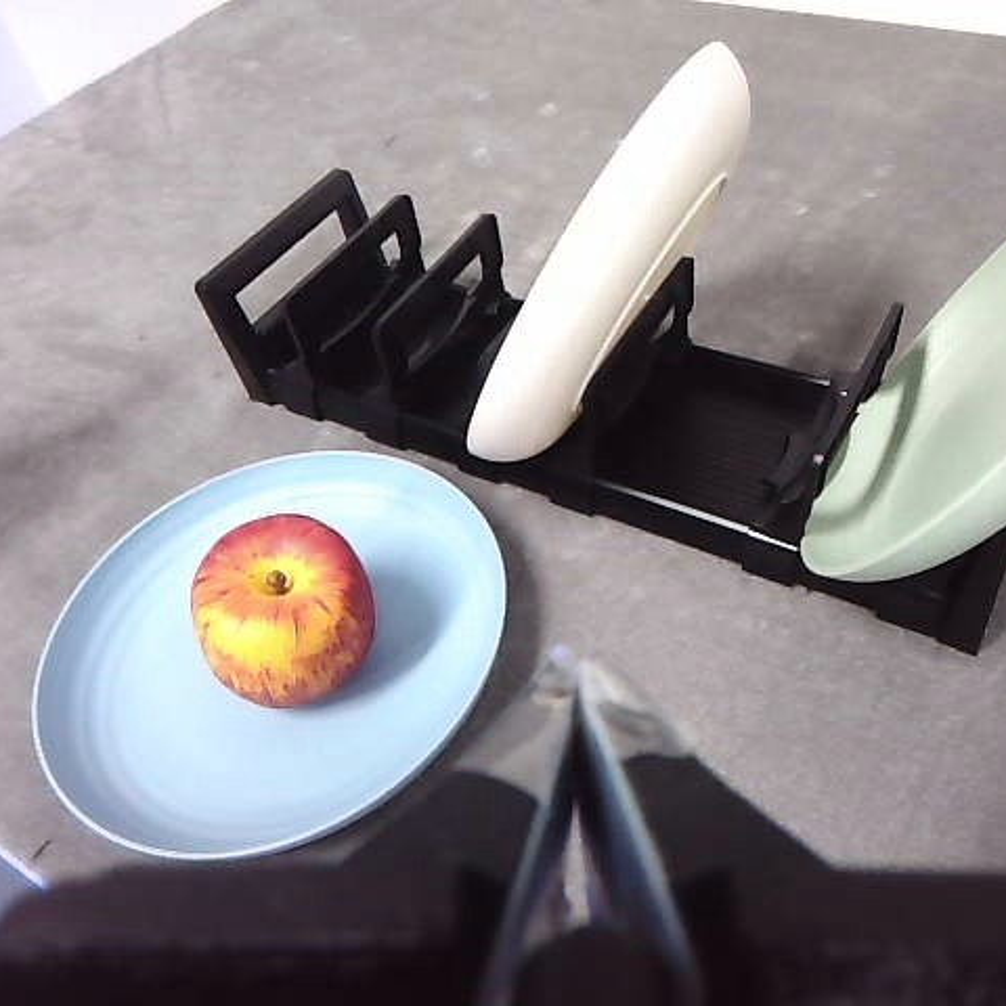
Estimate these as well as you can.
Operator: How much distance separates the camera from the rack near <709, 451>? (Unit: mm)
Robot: Approx. 462 millimeters.
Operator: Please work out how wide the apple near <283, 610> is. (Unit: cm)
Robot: Approx. 6.6 centimeters.
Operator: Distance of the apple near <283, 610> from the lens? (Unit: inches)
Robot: Approx. 13.9 inches.
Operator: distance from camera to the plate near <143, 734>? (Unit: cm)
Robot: Approx. 39.1 centimeters.
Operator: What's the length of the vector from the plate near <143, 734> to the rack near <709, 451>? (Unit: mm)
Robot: Approx. 280 millimeters.
